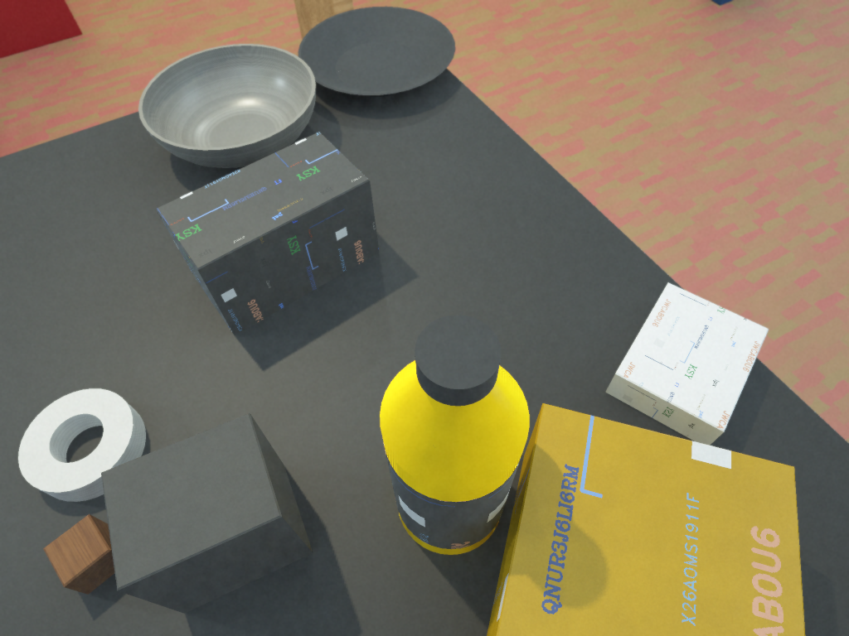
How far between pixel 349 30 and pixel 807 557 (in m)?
0.611

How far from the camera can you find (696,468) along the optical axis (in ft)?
0.890

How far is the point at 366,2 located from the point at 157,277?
85.87 inches

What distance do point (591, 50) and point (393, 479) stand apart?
213.7 centimetres

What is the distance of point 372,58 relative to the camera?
0.598 metres

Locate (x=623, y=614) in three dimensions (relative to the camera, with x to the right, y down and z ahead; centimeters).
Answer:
(8.3, 12.4, 23.7)

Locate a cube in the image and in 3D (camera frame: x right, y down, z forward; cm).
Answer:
(83,555), at (-18.2, 12.7, 30.3)

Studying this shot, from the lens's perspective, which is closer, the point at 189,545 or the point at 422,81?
the point at 189,545

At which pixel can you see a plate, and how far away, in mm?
[377, 50], 605 mm

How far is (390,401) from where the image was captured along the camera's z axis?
23.6 centimetres

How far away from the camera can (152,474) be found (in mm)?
273

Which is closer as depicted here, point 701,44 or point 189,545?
point 189,545

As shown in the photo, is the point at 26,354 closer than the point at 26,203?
Yes

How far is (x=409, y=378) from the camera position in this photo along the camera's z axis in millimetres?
225

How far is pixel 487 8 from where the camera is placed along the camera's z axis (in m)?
2.203

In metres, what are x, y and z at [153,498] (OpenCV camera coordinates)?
(-0.127, 0.085, 0.266)

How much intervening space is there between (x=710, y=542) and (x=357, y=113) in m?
0.466

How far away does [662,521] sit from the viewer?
10.15 inches

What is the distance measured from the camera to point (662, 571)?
0.246 metres
